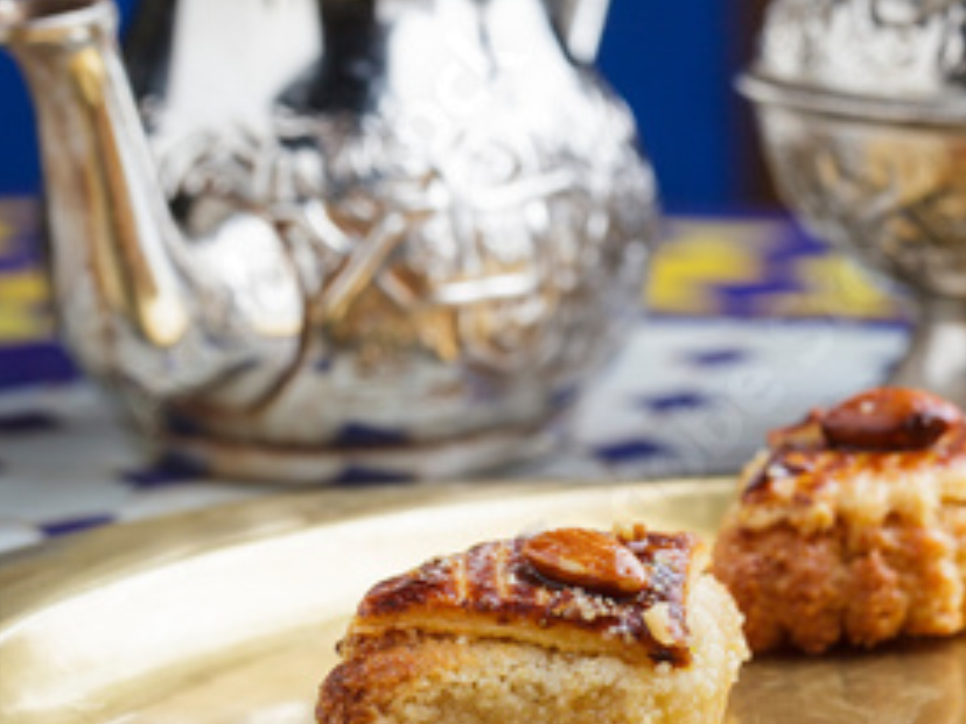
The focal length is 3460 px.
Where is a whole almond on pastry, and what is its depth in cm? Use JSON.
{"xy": [586, 561], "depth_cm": 48.2}
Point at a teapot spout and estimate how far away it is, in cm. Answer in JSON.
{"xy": [131, 225], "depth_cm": 61.3}
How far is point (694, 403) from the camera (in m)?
0.713
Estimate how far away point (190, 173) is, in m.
0.632
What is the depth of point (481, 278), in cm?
63.8
